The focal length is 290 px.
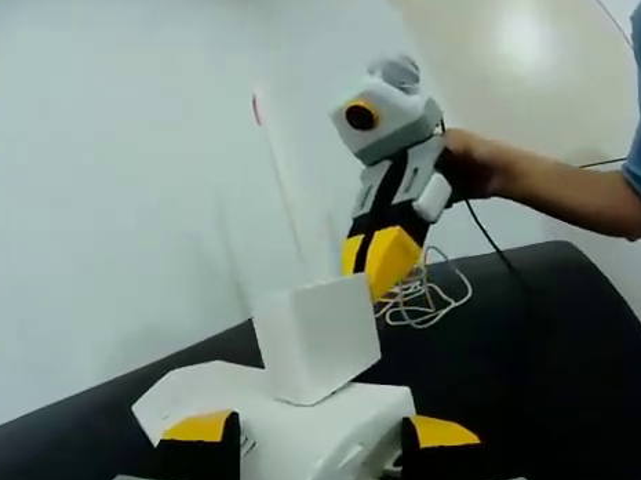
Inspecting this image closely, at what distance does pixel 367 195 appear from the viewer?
9.17 inches

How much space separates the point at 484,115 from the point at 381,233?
0.636 metres

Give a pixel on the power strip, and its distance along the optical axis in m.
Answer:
(287, 475), 0.078 m

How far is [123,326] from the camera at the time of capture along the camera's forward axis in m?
0.460

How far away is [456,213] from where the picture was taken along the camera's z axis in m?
0.693

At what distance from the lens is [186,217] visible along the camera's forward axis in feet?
2.070

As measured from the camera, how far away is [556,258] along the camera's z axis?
1.227ft

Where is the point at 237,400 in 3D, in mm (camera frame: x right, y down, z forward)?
(-46, 87, 138)

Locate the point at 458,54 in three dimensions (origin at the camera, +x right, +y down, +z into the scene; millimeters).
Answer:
(354, -503, 590)

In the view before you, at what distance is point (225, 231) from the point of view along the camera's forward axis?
2.312 feet

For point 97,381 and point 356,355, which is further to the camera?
point 97,381

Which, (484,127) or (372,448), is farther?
(484,127)

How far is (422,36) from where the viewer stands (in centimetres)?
62.9

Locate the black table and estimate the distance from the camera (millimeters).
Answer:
[563, 344], 146 millimeters

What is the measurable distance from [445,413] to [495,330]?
0.122m

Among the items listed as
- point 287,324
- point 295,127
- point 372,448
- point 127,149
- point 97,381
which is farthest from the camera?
point 295,127

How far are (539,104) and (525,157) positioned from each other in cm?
50.7

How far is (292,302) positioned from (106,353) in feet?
1.726

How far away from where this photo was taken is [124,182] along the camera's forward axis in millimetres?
524
